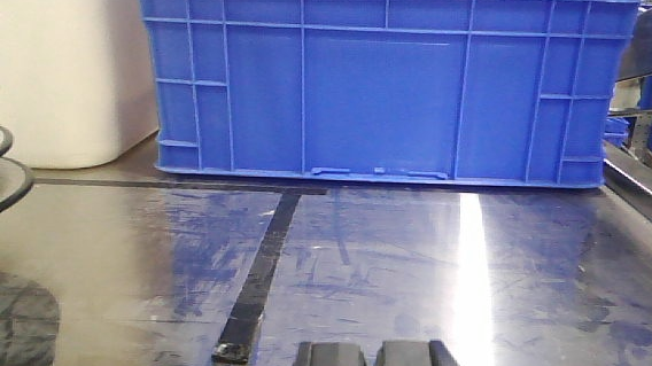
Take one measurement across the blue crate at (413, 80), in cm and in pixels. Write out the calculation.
Physical size ≈ 38.9 cm
Edges: (156, 80), (613, 80)
Apparent size = 613 − 156 = 457 px
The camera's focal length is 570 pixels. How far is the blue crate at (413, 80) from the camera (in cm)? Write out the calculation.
Distance from the camera = focal length × physical size ÷ apparent size = 570 × 38.9 ÷ 457 = 48.5 cm
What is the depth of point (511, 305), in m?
0.329
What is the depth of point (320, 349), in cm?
10.8
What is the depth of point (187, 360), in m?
0.273
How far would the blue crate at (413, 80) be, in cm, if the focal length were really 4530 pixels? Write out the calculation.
Distance from the camera = focal length × physical size ÷ apparent size = 4530 × 38.9 ÷ 457 = 385.6 cm
